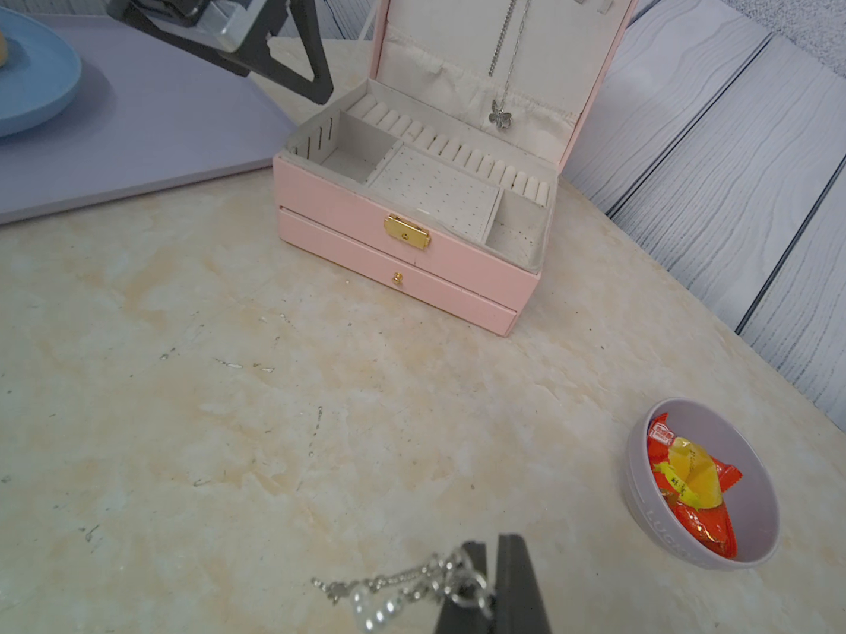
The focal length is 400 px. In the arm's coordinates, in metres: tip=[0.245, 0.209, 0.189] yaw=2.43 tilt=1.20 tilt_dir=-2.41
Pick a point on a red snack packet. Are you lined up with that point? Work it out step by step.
Red snack packet: pixel (707, 523)
Going straight down, the gripper lands at: (386, 626)
Offset right in the picture ~ 0.217 m
Offset up in the picture ~ 0.063 m
Picture right, in the arm's axes = (cos(yaw), sin(yaw)) = (cos(2.43), sin(2.43)) = (-0.757, 0.653)
Picture up, in the arm's axes = (-sin(yaw), cos(yaw)) = (-0.653, -0.757)
Move = offset right * picture right + offset up * picture up = 0.217 * (-0.757, 0.653) + 0.063 * (-0.653, -0.757) = (-0.205, 0.094) m
New position = tip + move = (0.245, 0.209) + (-0.205, 0.094) = (0.040, 0.303) m
Distance to move = sqrt((-0.205)**2 + 0.094**2) = 0.226 m
Lined up (within 0.02 m)? 0.226 >= 0.02, so no
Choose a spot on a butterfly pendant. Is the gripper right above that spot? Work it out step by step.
Butterfly pendant: pixel (497, 117)
Going straight down, the gripper lands at: (386, 626)
Offset right in the picture ~ 0.036 m
Offset up in the picture ~ 0.406 m
Picture right, in the arm's axes = (cos(yaw), sin(yaw)) = (cos(2.43), sin(2.43)) = (-0.757, 0.653)
Picture up, in the arm's axes = (-sin(yaw), cos(yaw)) = (-0.653, -0.757)
Move = offset right * picture right + offset up * picture up = 0.036 * (-0.757, 0.653) + 0.406 * (-0.653, -0.757) = (-0.292, -0.284) m
New position = tip + move = (0.245, 0.209) + (-0.292, -0.284) = (-0.047, -0.075) m
Distance to move = sqrt((-0.292)**2 + (-0.284)**2) = 0.407 m
Lined up (within 0.02 m)? 0.407 >= 0.02, so no
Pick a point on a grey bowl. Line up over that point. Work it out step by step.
Grey bowl: pixel (695, 421)
Going straight down, the gripper lands at: (386, 626)
Offset right in the picture ~ 0.223 m
Offset up in the picture ~ 0.133 m
Picture right, in the arm's axes = (cos(yaw), sin(yaw)) = (cos(2.43), sin(2.43)) = (-0.757, 0.653)
Picture up, in the arm's axes = (-sin(yaw), cos(yaw)) = (-0.653, -0.757)
Move = offset right * picture right + offset up * picture up = 0.223 * (-0.757, 0.653) + 0.133 * (-0.653, -0.757) = (-0.256, 0.045) m
New position = tip + move = (0.245, 0.209) + (-0.256, 0.045) = (-0.011, 0.254) m
Distance to move = sqrt((-0.256)**2 + 0.045**2) = 0.260 m
Lined up to begin with (within 0.02 m)? 0.260 >= 0.02, so no
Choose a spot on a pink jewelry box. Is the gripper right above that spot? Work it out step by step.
Pink jewelry box: pixel (414, 191)
Going straight down, the gripper lands at: (386, 626)
Offset right in the picture ~ -0.033 m (measured parallel to the ground, though from here the point appears right of the landing spot)
Offset up in the picture ~ 0.273 m
Picture right, in the arm's axes = (cos(yaw), sin(yaw)) = (cos(2.43), sin(2.43)) = (-0.757, 0.653)
Picture up, in the arm's axes = (-sin(yaw), cos(yaw)) = (-0.653, -0.757)
Move = offset right * picture right + offset up * picture up = -0.033 * (-0.757, 0.653) + 0.273 * (-0.653, -0.757) = (-0.153, -0.228) m
New position = tip + move = (0.245, 0.209) + (-0.153, -0.228) = (0.092, -0.019) m
Distance to move = sqrt((-0.153)**2 + (-0.228)**2) = 0.275 m
Lined up (within 0.02 m)? 0.275 >= 0.02, so no
